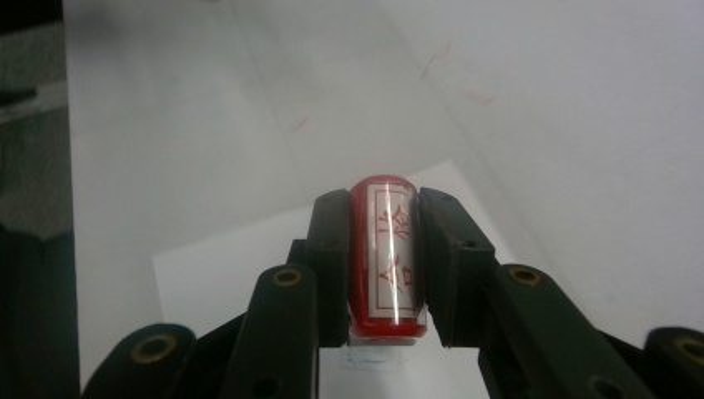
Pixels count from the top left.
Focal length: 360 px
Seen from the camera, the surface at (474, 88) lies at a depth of 210mm.
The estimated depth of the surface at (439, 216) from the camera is 84mm.
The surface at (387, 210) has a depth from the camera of 90mm.
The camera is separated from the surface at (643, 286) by 157mm.
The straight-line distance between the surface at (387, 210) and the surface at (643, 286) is 141mm.
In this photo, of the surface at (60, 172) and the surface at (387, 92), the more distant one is the surface at (60, 172).
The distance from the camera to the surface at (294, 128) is 195mm.
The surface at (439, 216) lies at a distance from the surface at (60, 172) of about 1086mm.
